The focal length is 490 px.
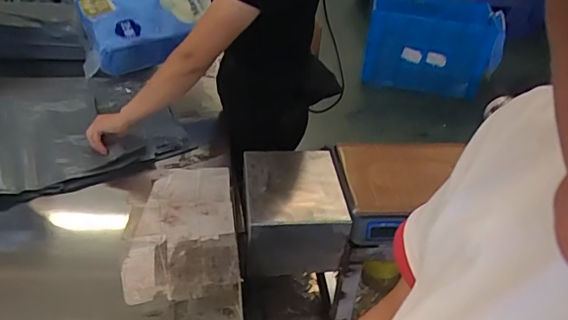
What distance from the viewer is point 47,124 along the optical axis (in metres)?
1.215

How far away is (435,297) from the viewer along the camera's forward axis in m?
0.296

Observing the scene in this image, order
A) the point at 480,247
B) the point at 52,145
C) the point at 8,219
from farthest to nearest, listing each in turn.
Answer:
1. the point at 8,219
2. the point at 52,145
3. the point at 480,247

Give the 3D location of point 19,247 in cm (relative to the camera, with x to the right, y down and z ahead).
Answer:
(-78.6, 25.9, 144.7)

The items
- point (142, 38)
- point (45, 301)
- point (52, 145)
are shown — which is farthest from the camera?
point (45, 301)

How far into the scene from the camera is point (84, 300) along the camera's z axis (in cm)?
200.0

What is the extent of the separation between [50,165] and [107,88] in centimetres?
39.6

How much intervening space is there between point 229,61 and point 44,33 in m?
0.657

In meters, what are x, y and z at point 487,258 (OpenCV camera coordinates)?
(0.113, 0.055, 0.270)

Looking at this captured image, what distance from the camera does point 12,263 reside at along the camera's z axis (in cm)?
183.1

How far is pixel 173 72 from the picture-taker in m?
1.062

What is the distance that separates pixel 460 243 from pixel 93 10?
48.92 inches

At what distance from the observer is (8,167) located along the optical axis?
3.512ft

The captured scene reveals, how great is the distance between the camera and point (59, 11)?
1.479 meters

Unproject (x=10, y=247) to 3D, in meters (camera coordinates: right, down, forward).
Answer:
(-0.813, 0.261, 1.447)

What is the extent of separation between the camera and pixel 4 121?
1.209 meters

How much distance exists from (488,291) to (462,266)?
35 millimetres

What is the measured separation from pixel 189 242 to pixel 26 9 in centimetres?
95.9

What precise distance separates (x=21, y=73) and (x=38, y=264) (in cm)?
81.9

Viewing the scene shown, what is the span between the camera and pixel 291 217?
997mm

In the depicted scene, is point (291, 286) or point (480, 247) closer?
point (480, 247)

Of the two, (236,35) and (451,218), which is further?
(236,35)

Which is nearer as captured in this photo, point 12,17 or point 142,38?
point 142,38
